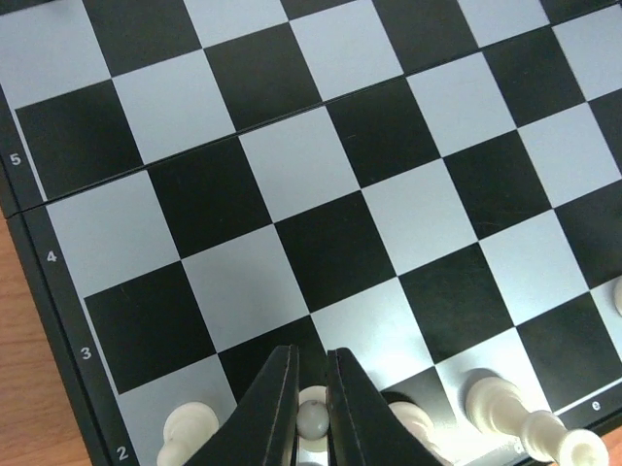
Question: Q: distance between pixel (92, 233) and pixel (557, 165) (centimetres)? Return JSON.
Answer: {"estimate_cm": 16.1}

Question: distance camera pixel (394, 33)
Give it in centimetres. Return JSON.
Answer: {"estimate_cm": 13.6}

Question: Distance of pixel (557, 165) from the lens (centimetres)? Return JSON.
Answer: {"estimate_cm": 13.7}

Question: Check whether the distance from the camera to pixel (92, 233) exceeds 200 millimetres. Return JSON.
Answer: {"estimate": false}

